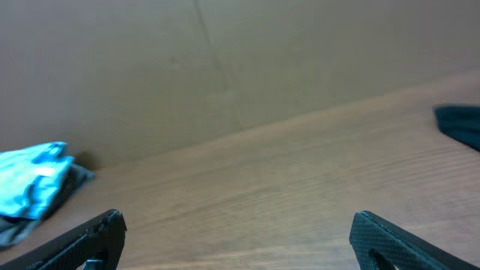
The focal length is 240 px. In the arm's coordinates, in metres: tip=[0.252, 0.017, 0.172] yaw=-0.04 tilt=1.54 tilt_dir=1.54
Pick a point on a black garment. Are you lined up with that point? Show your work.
Black garment: pixel (457, 117)
Spot straight below the gripper: below the image
Gap right in the image: about 0.297 m
Gap up in the image: about 0.278 m
Image right, in the arm's axes = (cos(yaw), sin(yaw)) = (cos(-0.04), sin(-0.04)) = (0.999, -0.040)
Image up, in the arm's axes = (-sin(yaw), cos(yaw)) = (0.040, 0.999)
Move = gap right * image right + gap up * image up = 0.297 * (0.999, -0.040) + 0.278 * (0.040, 0.999) = (0.308, 0.266) m
Target = tip + move = (0.252, 0.017) + (0.308, 0.266) = (0.560, 0.283) m
Length of the move = sqrt(0.308^2 + 0.266^2) = 0.407 m
Lined up (within 0.02 m)? 0.407 >= 0.02, so no
